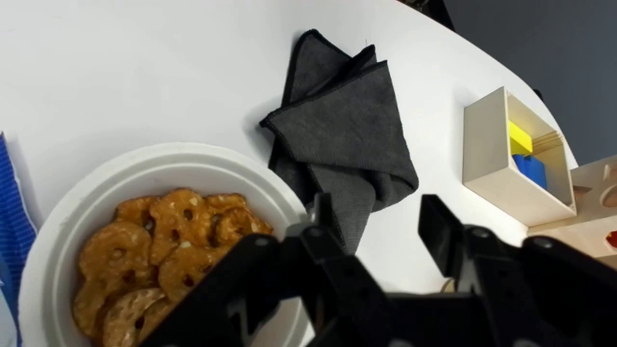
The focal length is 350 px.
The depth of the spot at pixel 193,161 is 21.2 cm.
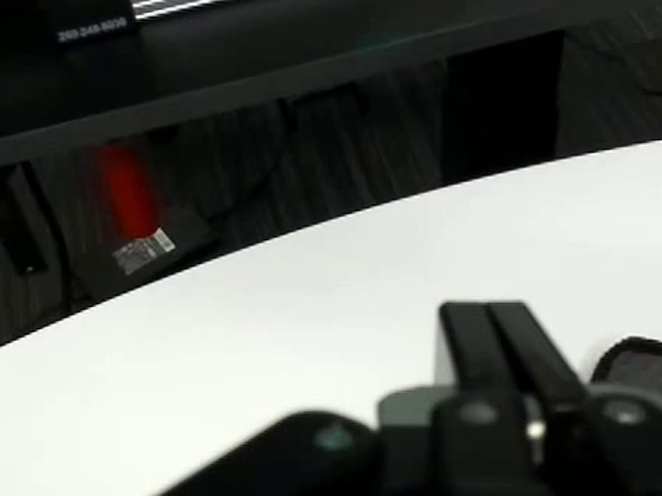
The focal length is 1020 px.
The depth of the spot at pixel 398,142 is 152.2 cm.
